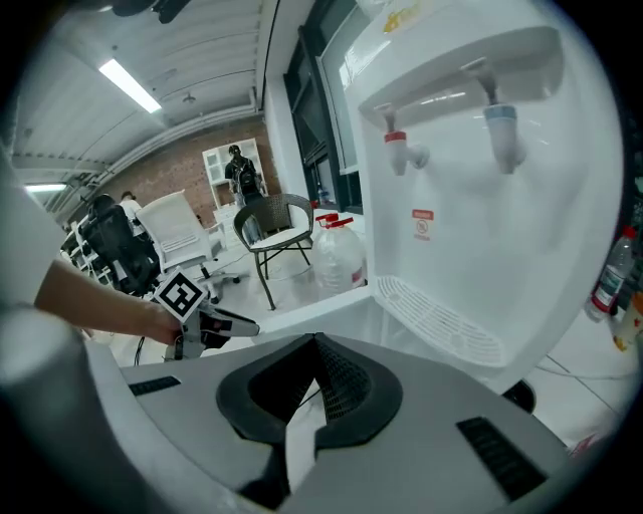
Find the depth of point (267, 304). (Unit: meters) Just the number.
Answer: 1.008
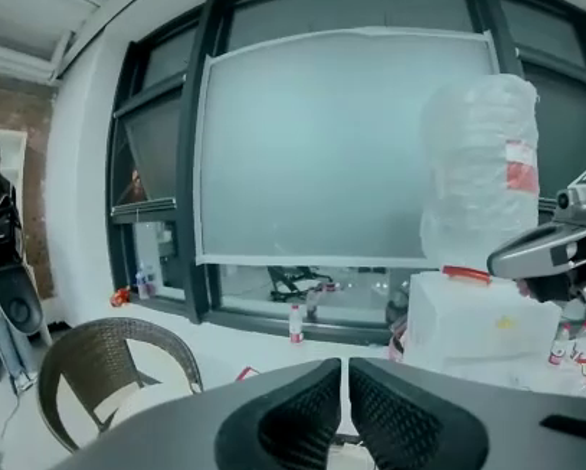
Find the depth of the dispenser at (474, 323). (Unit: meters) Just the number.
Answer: 0.288
